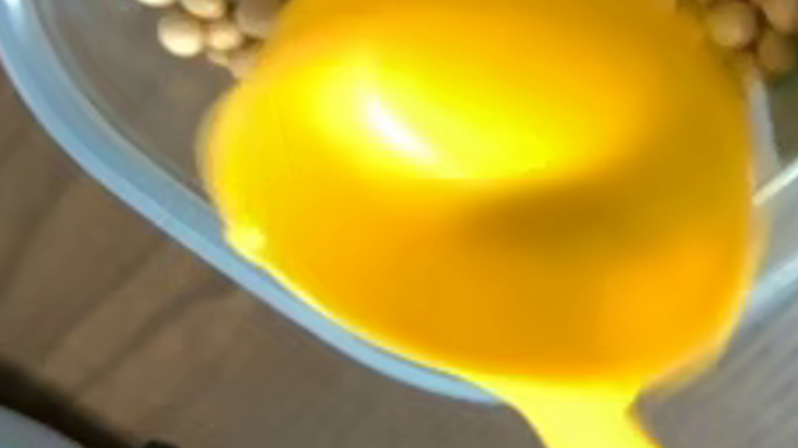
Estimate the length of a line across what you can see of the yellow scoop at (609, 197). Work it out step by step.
Real size ≈ 5.1 cm
Edges: (458, 373), (723, 65)
Size in pixels = √((723 − 458)² + (373 − 65)²) = 406 px
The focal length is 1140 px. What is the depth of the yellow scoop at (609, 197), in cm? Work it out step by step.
Distance from the camera = focal length × real size ÷ size in pixels = 1140 × 5.1 ÷ 406 = 14.3 cm
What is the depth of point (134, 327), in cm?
28.2
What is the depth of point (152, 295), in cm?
27.5
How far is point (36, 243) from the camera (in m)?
0.274
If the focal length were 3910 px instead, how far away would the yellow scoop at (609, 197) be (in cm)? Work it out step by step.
Distance from the camera = focal length × real size ÷ size in pixels = 3910 × 5.1 ÷ 406 = 49.1 cm
